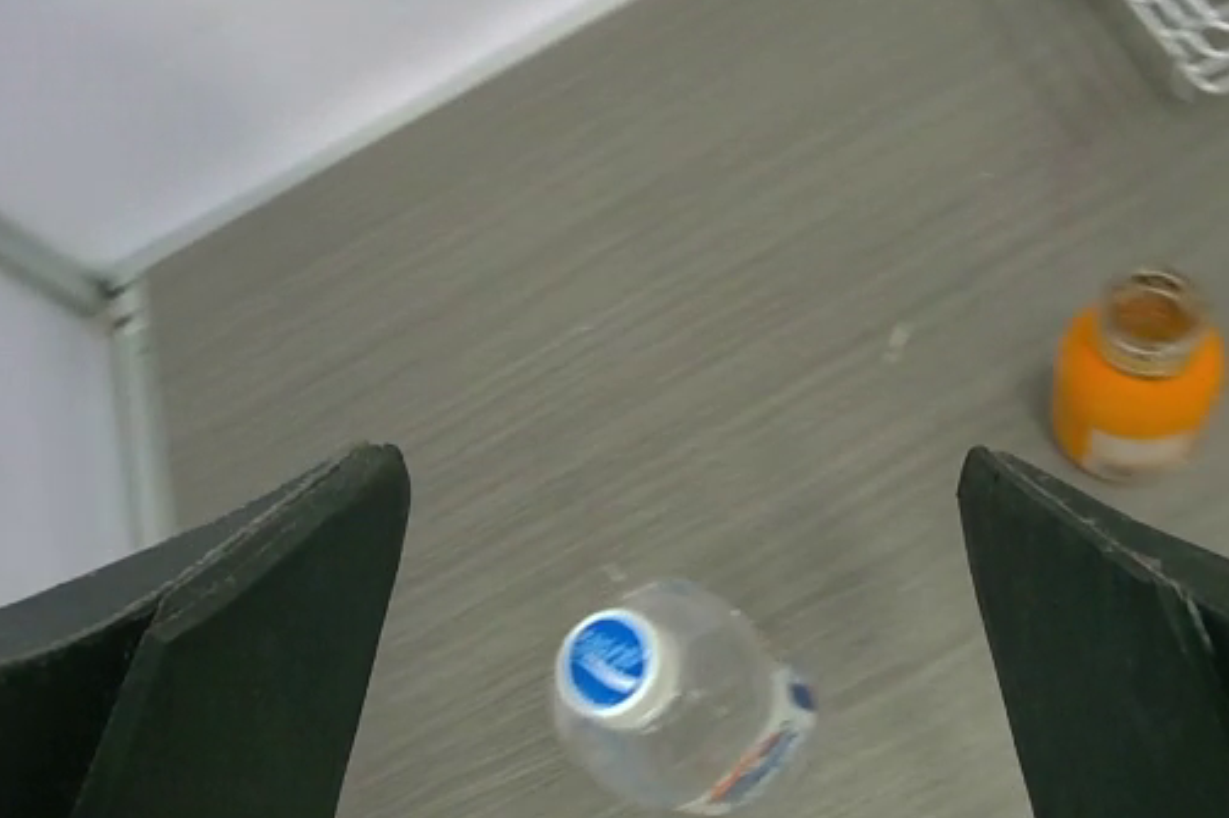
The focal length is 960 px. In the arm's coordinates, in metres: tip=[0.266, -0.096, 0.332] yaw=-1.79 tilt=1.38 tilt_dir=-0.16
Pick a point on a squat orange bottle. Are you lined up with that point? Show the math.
Squat orange bottle: pixel (1137, 372)
Going straight down, the gripper lands at: (891, 713)
Offset right in the picture ≈ 0.112 m
Offset up in the picture ≈ 0.104 m
Picture right, in the arm's axes = (cos(yaw), sin(yaw)) = (cos(-1.79), sin(-1.79)) = (-0.217, -0.976)
Picture up, in the arm's axes = (-sin(yaw), cos(yaw)) = (0.976, -0.217)
Move = offset right × picture right + offset up × picture up = 0.112 × (-0.217, -0.976) + 0.104 × (0.976, -0.217) = (0.077, -0.132) m
Goal = tip + move = (0.266, -0.096) + (0.077, -0.132) = (0.343, -0.228) m
Length of the move = √(0.077² + (-0.132)²) = 0.153 m
Lined up (within 0.02 m)? 0.153 ≥ 0.02, so no
